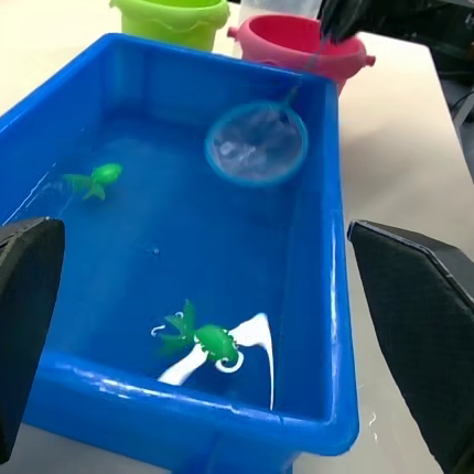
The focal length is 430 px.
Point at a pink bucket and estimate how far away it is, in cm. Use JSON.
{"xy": [278, 49], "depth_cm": 34.9}
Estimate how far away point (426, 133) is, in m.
0.482
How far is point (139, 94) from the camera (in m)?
0.375
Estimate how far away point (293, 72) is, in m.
0.337
